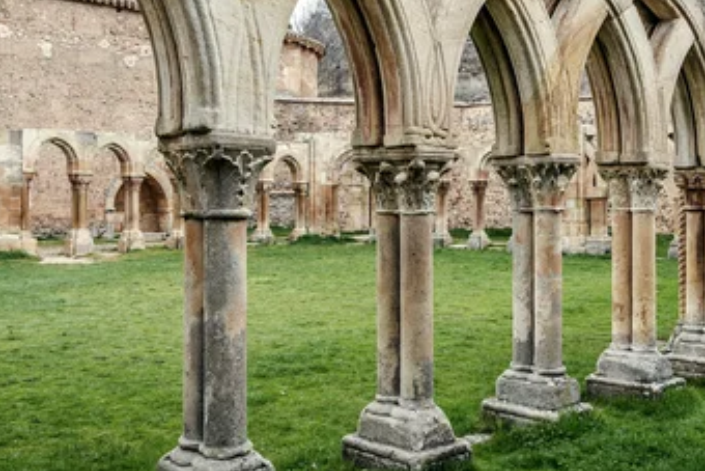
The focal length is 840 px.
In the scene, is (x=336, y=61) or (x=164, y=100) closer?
(x=164, y=100)

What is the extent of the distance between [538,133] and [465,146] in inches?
912

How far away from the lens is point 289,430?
22.3 feet

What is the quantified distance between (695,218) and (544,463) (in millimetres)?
3899

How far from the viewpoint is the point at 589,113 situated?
27.6 meters

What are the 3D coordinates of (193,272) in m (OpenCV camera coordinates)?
(-0.87, 0.20, 4.70)

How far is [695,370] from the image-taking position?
8.34 meters

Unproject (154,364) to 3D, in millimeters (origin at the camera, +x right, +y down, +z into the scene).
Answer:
(-2112, 1369, 9246)

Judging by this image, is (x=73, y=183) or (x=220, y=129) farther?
(x=73, y=183)

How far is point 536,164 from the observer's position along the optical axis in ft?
21.4

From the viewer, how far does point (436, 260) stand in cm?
2094

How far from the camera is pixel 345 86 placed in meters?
52.4

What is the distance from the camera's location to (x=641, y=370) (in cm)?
726

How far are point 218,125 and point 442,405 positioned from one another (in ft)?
12.7

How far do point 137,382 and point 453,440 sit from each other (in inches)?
153

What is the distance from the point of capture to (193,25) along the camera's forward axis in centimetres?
437

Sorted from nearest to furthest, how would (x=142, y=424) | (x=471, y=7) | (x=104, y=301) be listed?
(x=471, y=7)
(x=142, y=424)
(x=104, y=301)

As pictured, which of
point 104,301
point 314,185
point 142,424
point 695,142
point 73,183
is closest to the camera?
point 142,424

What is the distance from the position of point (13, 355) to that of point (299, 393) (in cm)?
382

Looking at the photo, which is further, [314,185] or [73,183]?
[314,185]

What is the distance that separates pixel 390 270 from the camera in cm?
568

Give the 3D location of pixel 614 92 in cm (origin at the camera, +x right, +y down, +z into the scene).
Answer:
(240, -131, 756)

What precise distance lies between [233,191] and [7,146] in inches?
794
